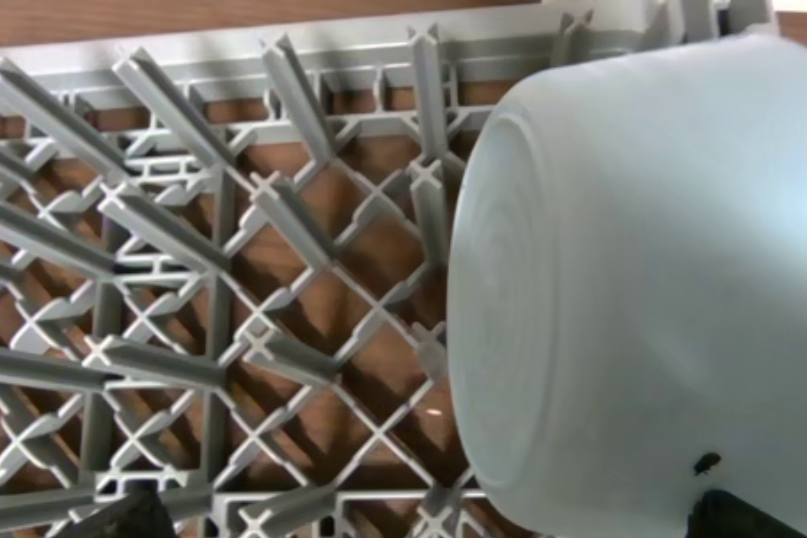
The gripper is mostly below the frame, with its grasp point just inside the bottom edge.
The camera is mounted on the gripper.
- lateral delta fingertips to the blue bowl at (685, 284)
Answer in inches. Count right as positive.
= 1.6
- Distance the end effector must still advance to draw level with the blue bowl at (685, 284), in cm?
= 0.9
